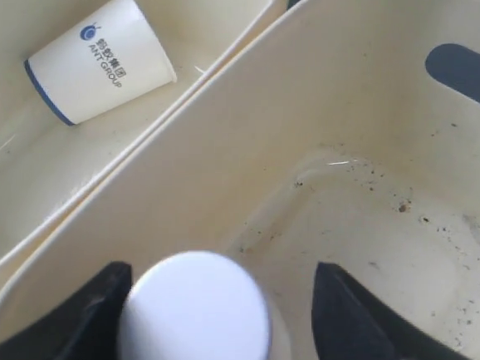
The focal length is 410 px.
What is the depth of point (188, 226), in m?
0.20
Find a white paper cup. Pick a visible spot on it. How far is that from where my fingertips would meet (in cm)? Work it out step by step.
Where the fingertips would meet: pixel (225, 291), depth ~ 12.0 cm
White paper cup: pixel (100, 61), depth ~ 27.2 cm
Forward = object depth - fingertip depth = 27.2 - 12.0 = 15.2 cm
Right of the fingertips ~ -8.3 cm
Down from the fingertips ~ -11.2 cm
Total distance = sqrt(forward**2 + right**2 + down**2) = sqrt(15.2**2 + (-8.3)**2 + (-11.2)**2) = 20.6 cm
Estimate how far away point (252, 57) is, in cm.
16.4
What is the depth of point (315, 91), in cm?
22.3
